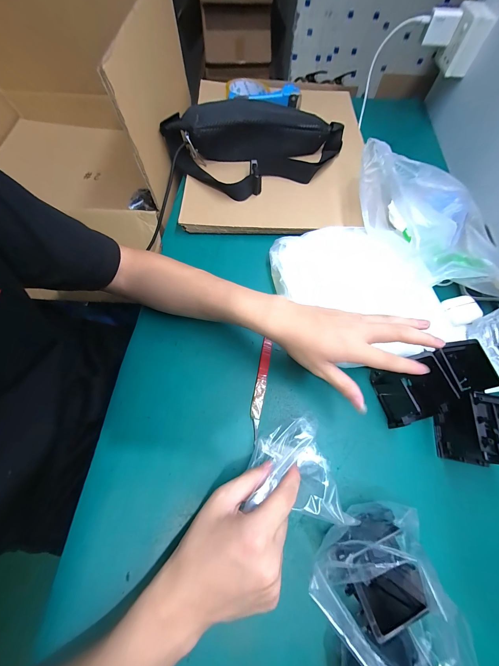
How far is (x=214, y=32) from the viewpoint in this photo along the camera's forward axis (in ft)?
4.60

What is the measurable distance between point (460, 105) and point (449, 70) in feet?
0.29

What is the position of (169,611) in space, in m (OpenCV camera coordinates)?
(-0.060, 0.207, 0.201)

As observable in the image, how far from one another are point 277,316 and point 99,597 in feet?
1.10

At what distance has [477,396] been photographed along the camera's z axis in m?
0.28

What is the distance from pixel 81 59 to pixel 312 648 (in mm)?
1034

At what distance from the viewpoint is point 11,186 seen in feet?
0.79

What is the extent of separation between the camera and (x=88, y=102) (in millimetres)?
609

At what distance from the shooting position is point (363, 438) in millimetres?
328

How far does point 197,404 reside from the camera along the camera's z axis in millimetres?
352

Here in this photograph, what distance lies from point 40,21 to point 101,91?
0.420 ft

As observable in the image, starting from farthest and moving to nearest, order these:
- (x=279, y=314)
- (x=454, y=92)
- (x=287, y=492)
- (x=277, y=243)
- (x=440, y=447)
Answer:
(x=454, y=92) > (x=277, y=243) > (x=440, y=447) > (x=279, y=314) > (x=287, y=492)

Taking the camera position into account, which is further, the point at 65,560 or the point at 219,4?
the point at 219,4

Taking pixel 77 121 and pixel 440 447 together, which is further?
pixel 77 121

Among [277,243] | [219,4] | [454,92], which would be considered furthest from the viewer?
[219,4]

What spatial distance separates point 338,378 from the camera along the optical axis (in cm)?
27.2

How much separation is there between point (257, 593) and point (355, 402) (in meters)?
0.18

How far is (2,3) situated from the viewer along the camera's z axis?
1.580ft

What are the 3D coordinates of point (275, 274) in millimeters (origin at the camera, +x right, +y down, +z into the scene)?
(43, -96, 404)

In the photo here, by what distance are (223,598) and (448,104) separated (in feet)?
3.11

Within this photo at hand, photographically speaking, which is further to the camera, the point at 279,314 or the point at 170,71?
the point at 170,71

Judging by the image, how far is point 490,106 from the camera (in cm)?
52.2

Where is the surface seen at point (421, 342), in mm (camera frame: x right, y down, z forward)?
(184, 9, 264)
